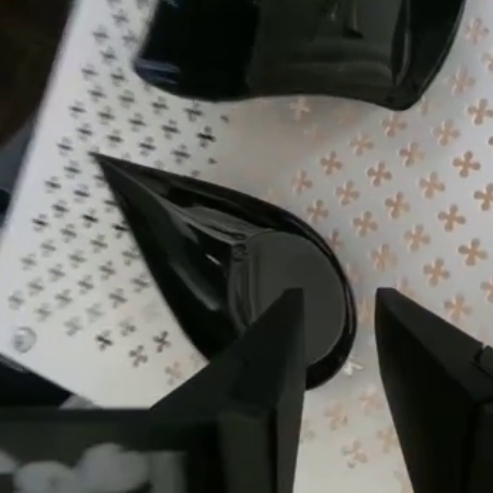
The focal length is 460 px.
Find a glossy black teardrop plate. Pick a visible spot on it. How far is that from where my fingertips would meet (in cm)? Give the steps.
Where the fingertips would meet: at (351, 312), depth ~ 10.9 cm
Glossy black teardrop plate: at (230, 252), depth ~ 13.8 cm
Forward = object depth - fingertip depth = 13.8 - 10.9 = 2.9 cm
Right of the fingertips ~ -3.3 cm
Down from the fingertips ~ -1.3 cm
Distance = sqrt(forward**2 + right**2 + down**2) = sqrt(2.9**2 + (-3.3)**2 + (-1.3)**2) = 4.6 cm
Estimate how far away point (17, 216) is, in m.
0.188
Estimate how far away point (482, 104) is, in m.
0.132
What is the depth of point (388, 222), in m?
0.137
